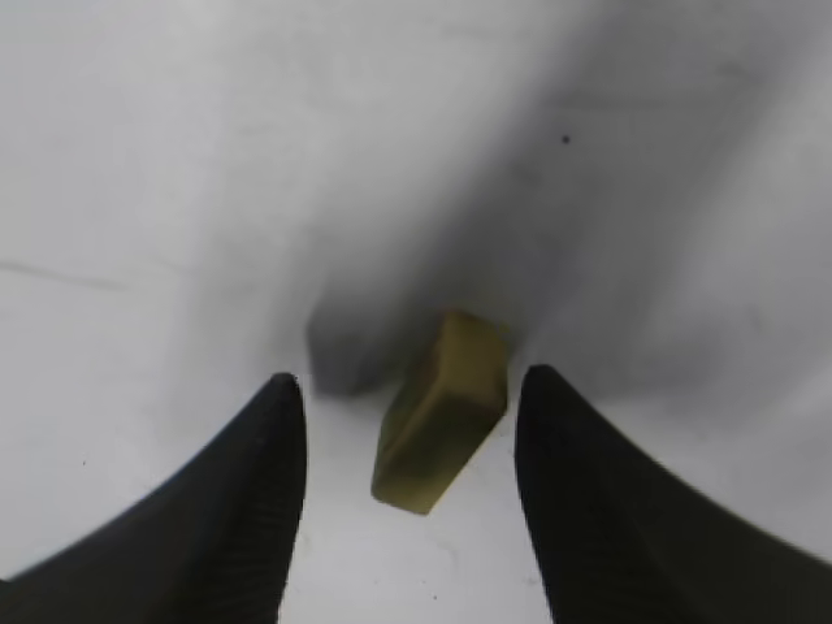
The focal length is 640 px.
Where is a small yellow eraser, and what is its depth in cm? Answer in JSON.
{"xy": [451, 399], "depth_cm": 10.7}
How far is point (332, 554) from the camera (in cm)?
16.8
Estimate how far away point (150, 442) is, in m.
0.147
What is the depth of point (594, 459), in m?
0.087
